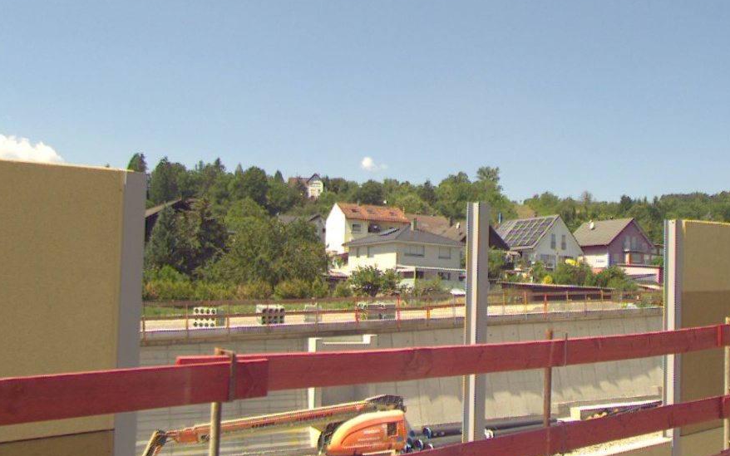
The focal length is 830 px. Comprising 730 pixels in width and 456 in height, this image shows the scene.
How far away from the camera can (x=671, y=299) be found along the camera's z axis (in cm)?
1453

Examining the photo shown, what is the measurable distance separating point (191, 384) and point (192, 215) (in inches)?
1963

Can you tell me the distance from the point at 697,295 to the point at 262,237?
58.5 metres

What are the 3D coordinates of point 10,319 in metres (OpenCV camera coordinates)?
(-3.21, 0.81, 7.59)

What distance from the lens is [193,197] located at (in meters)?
79.7

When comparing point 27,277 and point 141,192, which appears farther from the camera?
point 141,192

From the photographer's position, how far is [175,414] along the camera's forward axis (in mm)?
30786

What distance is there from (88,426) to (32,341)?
22.8 m

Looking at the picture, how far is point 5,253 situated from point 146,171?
1574 mm

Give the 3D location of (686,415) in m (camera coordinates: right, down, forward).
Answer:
(5.71, 3.21, 14.32)

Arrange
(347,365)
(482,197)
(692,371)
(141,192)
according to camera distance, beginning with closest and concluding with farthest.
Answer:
(141,192) → (482,197) → (692,371) → (347,365)

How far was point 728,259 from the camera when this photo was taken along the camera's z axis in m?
15.5

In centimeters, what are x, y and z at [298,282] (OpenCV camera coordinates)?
(-504, 411, 6375)

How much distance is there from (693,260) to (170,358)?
21627 mm

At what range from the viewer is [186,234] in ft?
265

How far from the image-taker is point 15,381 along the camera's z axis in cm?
756

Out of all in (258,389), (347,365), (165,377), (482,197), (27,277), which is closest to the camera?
(27,277)

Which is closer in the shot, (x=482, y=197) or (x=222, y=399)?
(x=482, y=197)

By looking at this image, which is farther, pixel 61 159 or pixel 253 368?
pixel 253 368

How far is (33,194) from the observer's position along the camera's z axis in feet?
25.6

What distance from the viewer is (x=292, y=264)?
70.9 m

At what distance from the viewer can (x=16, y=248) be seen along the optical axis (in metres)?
7.69

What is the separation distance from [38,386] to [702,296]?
11619 millimetres
